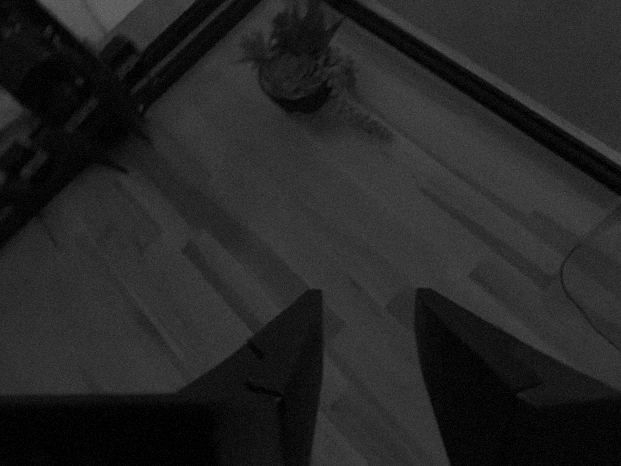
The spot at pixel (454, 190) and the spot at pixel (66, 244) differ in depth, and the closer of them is the spot at pixel (454, 190).
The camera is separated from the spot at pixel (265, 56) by 52.4 centimeters.
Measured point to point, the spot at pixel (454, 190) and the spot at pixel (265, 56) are 28.5 centimeters apart.
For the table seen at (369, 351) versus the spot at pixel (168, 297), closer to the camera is the table seen at (369, 351).
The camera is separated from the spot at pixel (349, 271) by 50.7 centimeters.
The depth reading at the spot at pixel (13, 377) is 58.0 centimeters.
